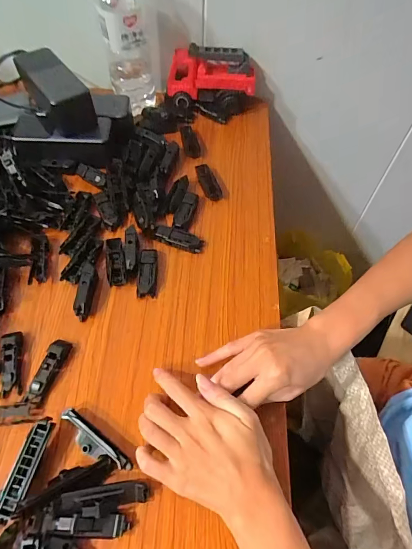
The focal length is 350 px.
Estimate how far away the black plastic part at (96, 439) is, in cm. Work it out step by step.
Endpoints: (63, 411), (128, 470)
Real span ≈ 8.1 cm
Span in the image = √((128 - 63)² + (470 - 411)²) = 88 px
Distance = focal length × real span / span in the image = 350 × 8.1 / 88 = 32.2 cm
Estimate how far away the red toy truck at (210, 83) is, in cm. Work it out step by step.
Endpoints: (166, 86), (255, 86)
Real span ≈ 14.3 cm
Span in the image = 255 - 166 = 89 px
Distance = focal length × real span / span in the image = 350 × 14.3 / 89 = 56.2 cm
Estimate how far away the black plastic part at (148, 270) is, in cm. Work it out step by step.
Endpoints: (148, 249), (146, 296)
Real span ≈ 5.7 cm
Span in the image = √((148 - 146)² + (296 - 249)²) = 47 px
Distance = focal length × real span / span in the image = 350 × 5.7 / 47 = 42.4 cm
